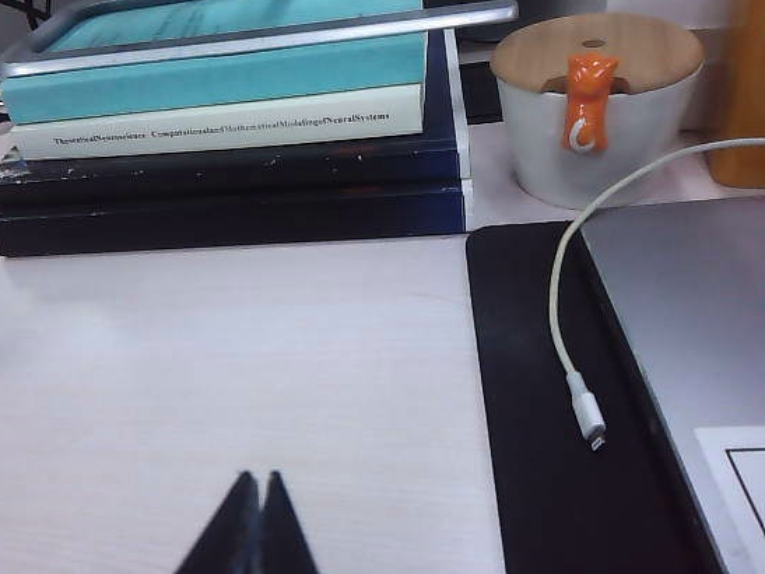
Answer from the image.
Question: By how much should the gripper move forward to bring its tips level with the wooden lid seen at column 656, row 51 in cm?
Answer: Roughly 26.9 centimetres.

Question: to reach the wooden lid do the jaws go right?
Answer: Yes.

